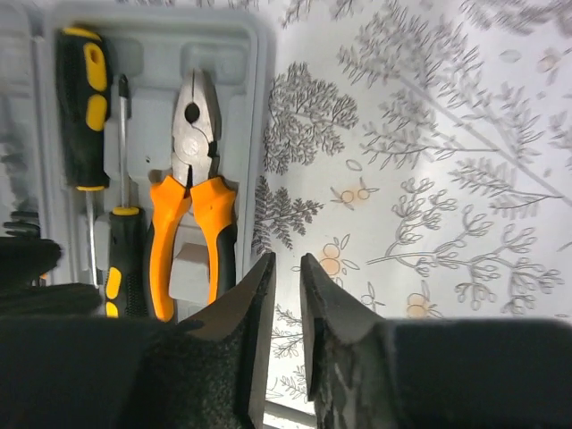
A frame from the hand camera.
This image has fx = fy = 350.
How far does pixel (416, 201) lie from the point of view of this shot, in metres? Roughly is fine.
0.19 metres.
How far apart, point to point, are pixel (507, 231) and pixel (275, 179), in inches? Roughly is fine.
5 inches.
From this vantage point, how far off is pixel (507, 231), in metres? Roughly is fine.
0.18 metres.
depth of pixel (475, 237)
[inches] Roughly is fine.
7 inches.
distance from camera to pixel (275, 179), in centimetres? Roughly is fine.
20 centimetres.
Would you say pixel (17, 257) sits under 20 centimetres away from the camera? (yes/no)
Yes.
